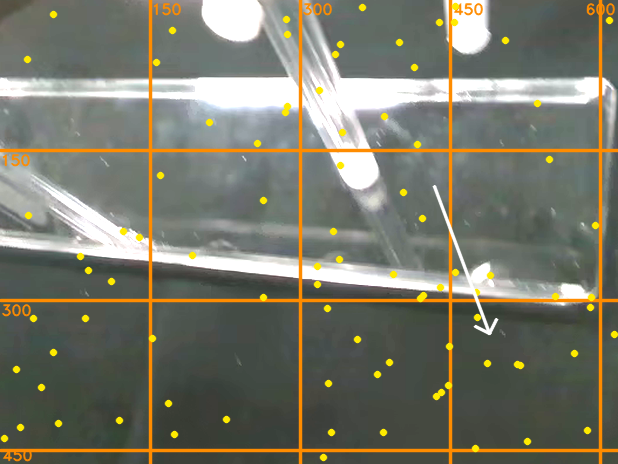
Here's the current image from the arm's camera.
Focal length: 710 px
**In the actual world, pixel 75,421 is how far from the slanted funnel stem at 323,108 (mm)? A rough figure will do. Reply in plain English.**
Close to 172 millimeters.

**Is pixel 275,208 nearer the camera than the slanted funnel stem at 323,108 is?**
no

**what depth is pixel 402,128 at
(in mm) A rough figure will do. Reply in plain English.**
Somewhere near 313 millimeters.

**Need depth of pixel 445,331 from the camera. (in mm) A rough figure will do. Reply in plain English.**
It's roughly 274 millimeters from the lens.

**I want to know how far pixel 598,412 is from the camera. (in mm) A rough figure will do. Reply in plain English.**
That's 249 millimeters.

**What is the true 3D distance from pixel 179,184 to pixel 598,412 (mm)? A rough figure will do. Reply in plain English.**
Around 201 millimeters, point to point.

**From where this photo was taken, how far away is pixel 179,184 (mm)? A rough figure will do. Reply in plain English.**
It's 337 millimeters away.

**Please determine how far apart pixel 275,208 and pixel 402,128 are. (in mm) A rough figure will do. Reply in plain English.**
About 65 millimeters apart.

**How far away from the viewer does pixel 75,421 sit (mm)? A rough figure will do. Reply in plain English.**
Looks like 306 millimeters.

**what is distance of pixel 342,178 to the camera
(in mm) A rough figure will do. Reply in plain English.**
Approximately 294 millimeters.

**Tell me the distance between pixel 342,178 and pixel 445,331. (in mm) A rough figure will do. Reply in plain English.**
Close to 74 millimeters.

